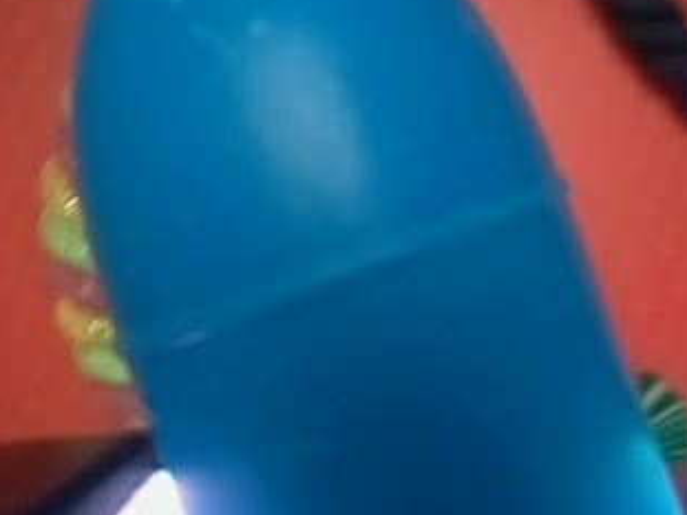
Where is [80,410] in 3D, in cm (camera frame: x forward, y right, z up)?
(19.5, -6.7, -3.9)

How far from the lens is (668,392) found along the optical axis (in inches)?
6.71

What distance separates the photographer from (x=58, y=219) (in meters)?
0.182

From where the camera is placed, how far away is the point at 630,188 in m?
0.187

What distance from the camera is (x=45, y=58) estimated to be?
202mm

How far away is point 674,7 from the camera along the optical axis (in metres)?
0.178

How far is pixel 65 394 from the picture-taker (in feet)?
0.643

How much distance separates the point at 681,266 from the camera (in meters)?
0.185

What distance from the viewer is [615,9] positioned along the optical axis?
0.182m

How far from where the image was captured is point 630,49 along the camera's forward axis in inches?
7.42
